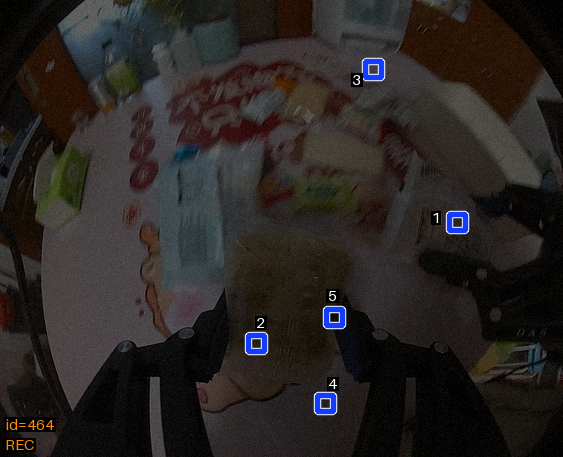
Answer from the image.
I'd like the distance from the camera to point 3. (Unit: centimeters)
37.8
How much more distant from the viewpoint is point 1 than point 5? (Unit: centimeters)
2.8
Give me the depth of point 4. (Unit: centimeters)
16.9
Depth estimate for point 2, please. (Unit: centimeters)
8.4
